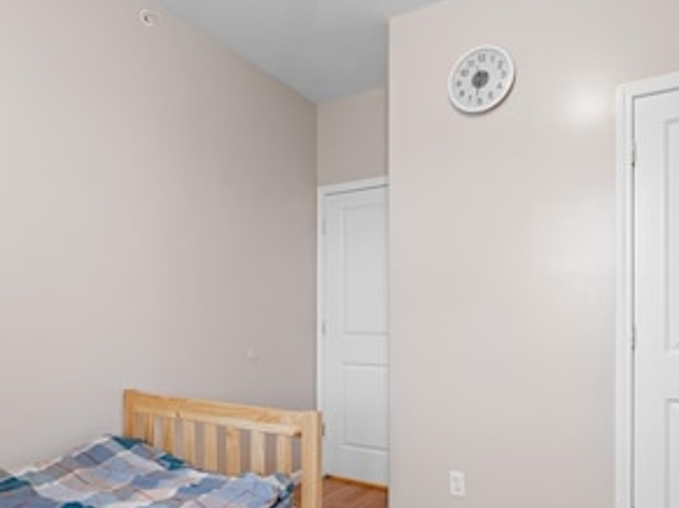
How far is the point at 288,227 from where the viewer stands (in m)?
3.27

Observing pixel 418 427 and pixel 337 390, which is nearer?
pixel 418 427

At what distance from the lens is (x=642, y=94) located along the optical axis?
6.80 feet

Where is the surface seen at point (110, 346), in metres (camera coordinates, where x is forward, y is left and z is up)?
(2.12, 0.98, -0.41)

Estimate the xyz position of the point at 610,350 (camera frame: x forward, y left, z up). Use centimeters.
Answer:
(201, -104, -40)

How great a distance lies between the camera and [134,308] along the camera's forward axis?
2.23 meters

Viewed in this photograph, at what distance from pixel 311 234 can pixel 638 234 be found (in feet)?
6.50

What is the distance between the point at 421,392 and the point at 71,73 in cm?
202

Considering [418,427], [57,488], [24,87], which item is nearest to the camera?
[57,488]

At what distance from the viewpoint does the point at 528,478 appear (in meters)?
2.09

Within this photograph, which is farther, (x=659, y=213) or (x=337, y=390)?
(x=337, y=390)

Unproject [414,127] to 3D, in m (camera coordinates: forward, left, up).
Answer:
(2.56, -0.34, 0.57)

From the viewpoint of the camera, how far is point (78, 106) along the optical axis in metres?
2.12

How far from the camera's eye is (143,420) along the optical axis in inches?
81.6

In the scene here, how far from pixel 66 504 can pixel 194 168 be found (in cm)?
167

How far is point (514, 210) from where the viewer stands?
228 cm

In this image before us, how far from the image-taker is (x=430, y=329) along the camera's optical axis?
2397mm

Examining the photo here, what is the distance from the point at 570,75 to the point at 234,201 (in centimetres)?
169

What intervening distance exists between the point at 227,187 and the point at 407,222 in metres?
1.00

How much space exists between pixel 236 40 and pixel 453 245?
5.23ft

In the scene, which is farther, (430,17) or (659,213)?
(430,17)

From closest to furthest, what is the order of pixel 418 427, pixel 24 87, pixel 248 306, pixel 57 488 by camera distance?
1. pixel 57 488
2. pixel 24 87
3. pixel 418 427
4. pixel 248 306

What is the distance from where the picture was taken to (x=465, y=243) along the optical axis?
93.2 inches
